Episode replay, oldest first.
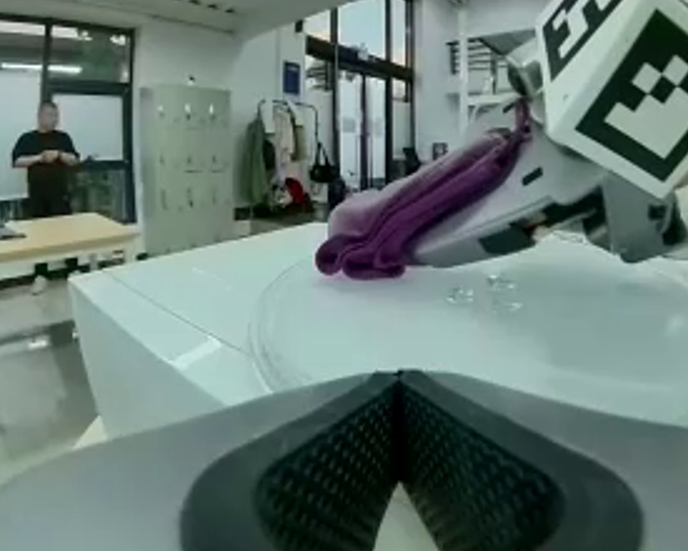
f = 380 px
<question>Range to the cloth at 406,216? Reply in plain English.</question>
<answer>About 21.8 cm from the camera.</answer>
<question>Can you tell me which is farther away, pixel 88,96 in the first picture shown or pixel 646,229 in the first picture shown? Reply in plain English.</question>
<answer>Pixel 88,96 in the first picture shown is further.</answer>
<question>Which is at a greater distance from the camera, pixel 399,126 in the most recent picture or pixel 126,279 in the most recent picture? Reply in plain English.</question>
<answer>I think pixel 399,126 in the most recent picture.</answer>
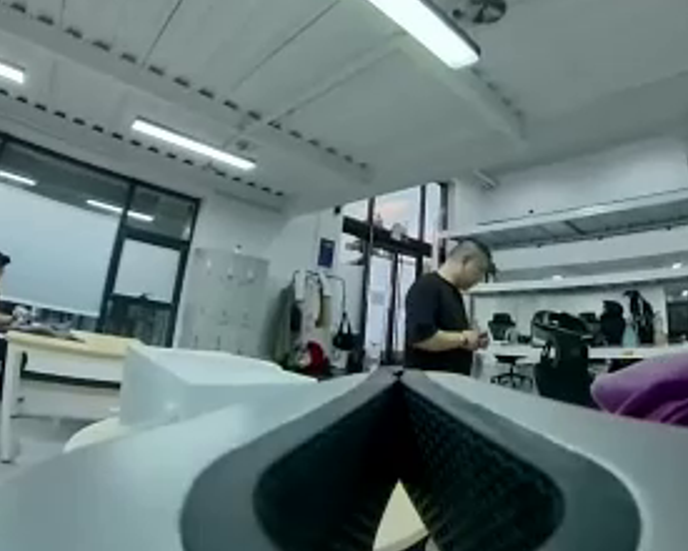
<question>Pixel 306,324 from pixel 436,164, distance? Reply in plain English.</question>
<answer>That's roughly 313.9 cm.</answer>
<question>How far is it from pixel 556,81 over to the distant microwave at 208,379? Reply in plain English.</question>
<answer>Estimated: 286.0 cm.</answer>
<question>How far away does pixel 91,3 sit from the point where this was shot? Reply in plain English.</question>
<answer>Pixel 91,3 sits about 196.7 cm away.</answer>
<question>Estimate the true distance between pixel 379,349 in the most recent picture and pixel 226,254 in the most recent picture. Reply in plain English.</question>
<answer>About 332.9 cm.</answer>
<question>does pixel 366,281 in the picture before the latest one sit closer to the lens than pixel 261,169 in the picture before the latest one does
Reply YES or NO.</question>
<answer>YES</answer>
